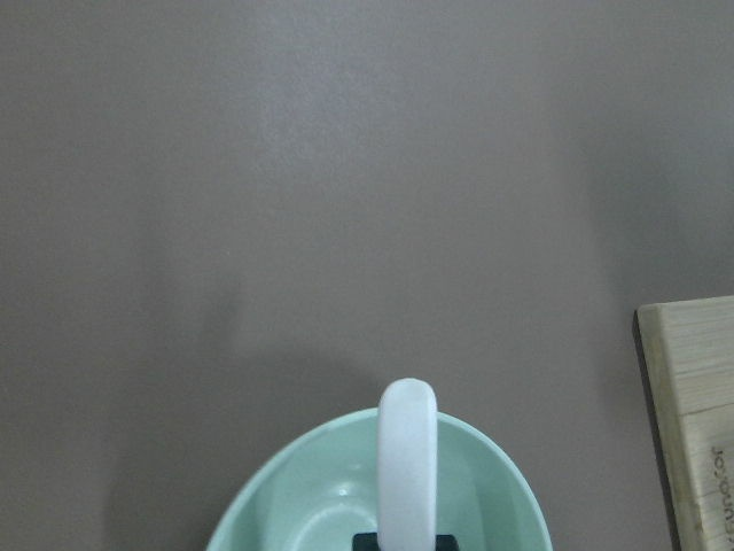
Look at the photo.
Operator: Camera-to-bowl seen at (288, 522) range?
Robot: The distance between the lens and the bowl seen at (288, 522) is 207 millimeters.
